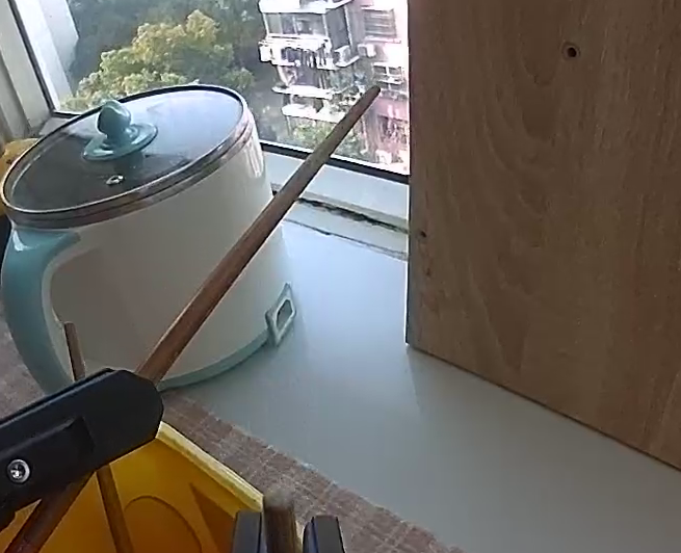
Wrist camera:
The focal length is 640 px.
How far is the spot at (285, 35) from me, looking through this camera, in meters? 0.534 meters
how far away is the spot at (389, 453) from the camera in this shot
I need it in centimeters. 35.9 centimeters
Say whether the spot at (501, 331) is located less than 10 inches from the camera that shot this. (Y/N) N
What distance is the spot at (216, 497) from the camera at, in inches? 8.0 inches
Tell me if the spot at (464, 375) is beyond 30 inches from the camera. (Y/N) N
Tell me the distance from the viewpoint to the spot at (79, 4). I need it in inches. 26.3 inches
